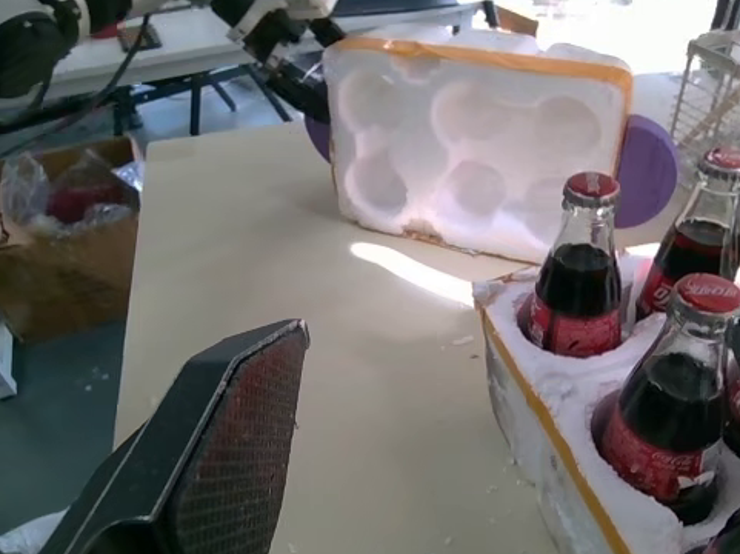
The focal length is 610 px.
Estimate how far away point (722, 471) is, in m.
0.298
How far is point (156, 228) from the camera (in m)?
0.622
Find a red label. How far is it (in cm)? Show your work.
Position in the image: (657, 471)
Edge pixels: (602, 442), (700, 475)
Apparent size = √((700 − 602)² + (475 − 442)²) = 103 px
True size ≈ 4.4 cm
Distance = focal length × true size / apparent size = 610 × 4.4 / 103 = 26.1 cm
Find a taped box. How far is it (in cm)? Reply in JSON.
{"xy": [623, 543], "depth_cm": 24.7}
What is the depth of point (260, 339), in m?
0.086
